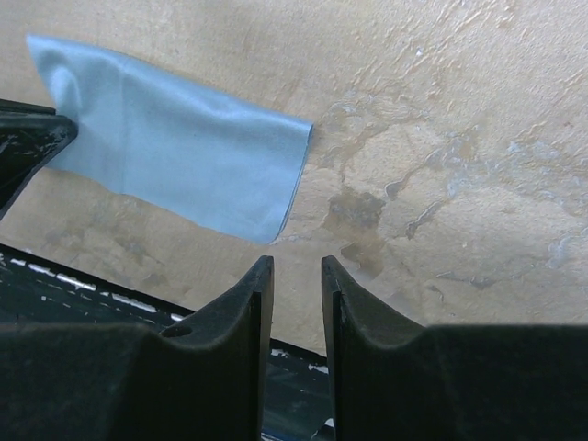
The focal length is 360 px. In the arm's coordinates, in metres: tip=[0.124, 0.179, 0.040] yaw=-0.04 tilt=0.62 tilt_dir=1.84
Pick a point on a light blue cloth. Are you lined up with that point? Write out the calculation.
Light blue cloth: at (166, 140)
Spot straight below the gripper: (311, 238)
Gap right in the picture: about -0.070 m
Gap up in the picture: about 0.047 m
Picture right, in the arm's axes = (cos(yaw), sin(yaw)) = (cos(-0.04), sin(-0.04)) = (0.999, -0.040)
Picture up, in the arm's axes = (-sin(yaw), cos(yaw)) = (0.040, 0.999)
Move = gap right * picture right + gap up * picture up = -0.070 * (0.999, -0.040) + 0.047 * (0.040, 0.999) = (-0.068, 0.050) m
Goal = tip + move = (0.124, 0.179) + (-0.068, 0.050) = (0.056, 0.229) m
Distance to move = sqrt((-0.068)^2 + 0.050^2) = 0.084 m
Lined up (within 0.02 m)? 0.084 >= 0.02, so no
